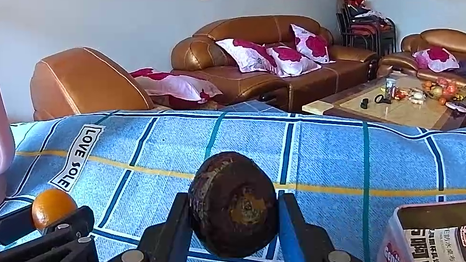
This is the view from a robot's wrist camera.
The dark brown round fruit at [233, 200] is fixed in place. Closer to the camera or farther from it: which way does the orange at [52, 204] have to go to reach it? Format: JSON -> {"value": "closer"}
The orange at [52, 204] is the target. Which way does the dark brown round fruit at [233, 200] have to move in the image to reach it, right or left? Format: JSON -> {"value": "left"}
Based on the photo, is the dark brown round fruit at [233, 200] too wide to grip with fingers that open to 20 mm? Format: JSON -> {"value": true}
